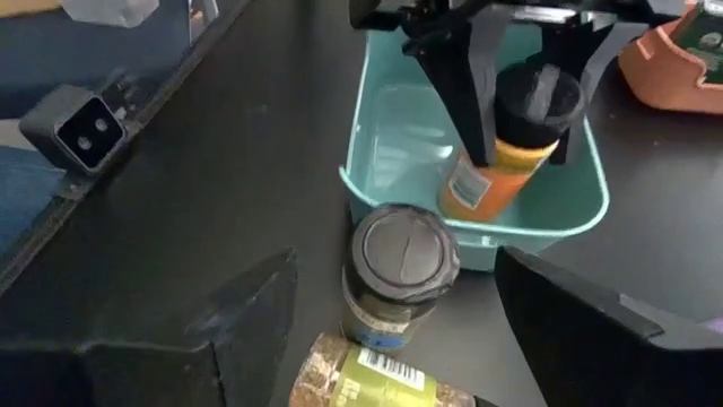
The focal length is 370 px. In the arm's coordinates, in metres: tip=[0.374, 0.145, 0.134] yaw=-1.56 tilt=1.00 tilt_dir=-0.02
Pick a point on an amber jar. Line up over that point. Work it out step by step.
Amber jar: at (362, 379)
Where the gripper would land: (384, 309)
Error right in the image ~ -0.006 m
Error up in the image ~ -0.014 m
Image right, in the arm's axes = (cos(yaw), sin(yaw)) = (cos(-1.56), sin(-1.56)) = (0.011, -1.000)
Image up, in the arm's axes = (-sin(yaw), cos(yaw)) = (1.000, 0.011)
Move = error right * image right + error up * image up = -0.006 * (0.011, -1.000) + (-0.014) * (1.000, 0.011) = (-0.014, 0.006) m
Goal = tip + move = (0.374, 0.145) + (-0.014, 0.006) = (0.360, 0.151) m
Distance to move = sqrt((-0.014)**2 + 0.006**2) = 0.015 m
Lined up already (within 0.02 m)? 0.015 < 0.02, so yes
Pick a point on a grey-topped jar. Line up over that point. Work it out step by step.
Grey-topped jar: at (401, 266)
Where the gripper would land: (384, 309)
Error right in the image ~ 0.005 m
Error up in the image ~ 0.014 m
Image right, in the arm's axes = (cos(yaw), sin(yaw)) = (cos(-1.56), sin(-1.56)) = (0.011, -1.000)
Image up, in the arm's axes = (-sin(yaw), cos(yaw)) = (1.000, 0.011)
Move = error right * image right + error up * image up = 0.005 * (0.011, -1.000) + 0.014 * (1.000, 0.011) = (0.014, -0.005) m
Goal = tip + move = (0.374, 0.145) + (0.014, -0.005) = (0.388, 0.140) m
Distance to move = sqrt(0.014**2 + (-0.005)**2) = 0.015 m
Lined up already (within 0.02 m)? 0.015 < 0.02, so yes
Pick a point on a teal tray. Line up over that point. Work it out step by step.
Teal tray: at (390, 126)
Where the gripper would land: (384, 309)
Error right in the image ~ 0.019 m
Error up in the image ~ 0.195 m
Image right, in the arm's axes = (cos(yaw), sin(yaw)) = (cos(-1.56), sin(-1.56)) = (0.011, -1.000)
Image up, in the arm's axes = (-sin(yaw), cos(yaw)) = (1.000, 0.011)
Move = error right * image right + error up * image up = 0.019 * (0.011, -1.000) + 0.195 * (1.000, 0.011) = (0.195, -0.017) m
Goal = tip + move = (0.374, 0.145) + (0.195, -0.017) = (0.569, 0.128) m
Distance to move = sqrt(0.195**2 + (-0.017)**2) = 0.196 m
Lined up already (within 0.02 m)? 0.196 >= 0.02, so no
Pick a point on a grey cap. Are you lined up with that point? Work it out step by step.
Grey cap: at (529, 111)
Where the gripper would land: (384, 309)
Error right in the image ~ 0.072 m
Error up in the image ~ 0.094 m
Image right, in the arm's axes = (cos(yaw), sin(yaw)) = (cos(-1.56), sin(-1.56)) = (0.011, -1.000)
Image up, in the arm's axes = (-sin(yaw), cos(yaw)) = (1.000, 0.011)
Move = error right * image right + error up * image up = 0.072 * (0.011, -1.000) + 0.094 * (1.000, 0.011) = (0.095, -0.071) m
Goal = tip + move = (0.374, 0.145) + (0.095, -0.071) = (0.469, 0.074) m
Distance to move = sqrt(0.095**2 + (-0.071)**2) = 0.119 m
Lined up (within 0.02 m)? 0.119 >= 0.02, so no
